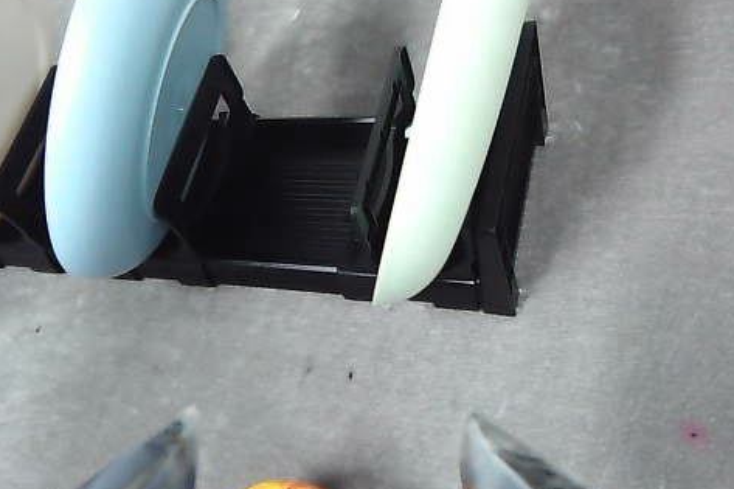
How much more must the gripper move forward for its fingers to be level with the blue plate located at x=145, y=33? Answer in inches. -> 7.6 in.
left or right to line up w/ the blue plate? -> Left.
need the TCP aimed at the blue plate, camera frame up or down? -> Up.
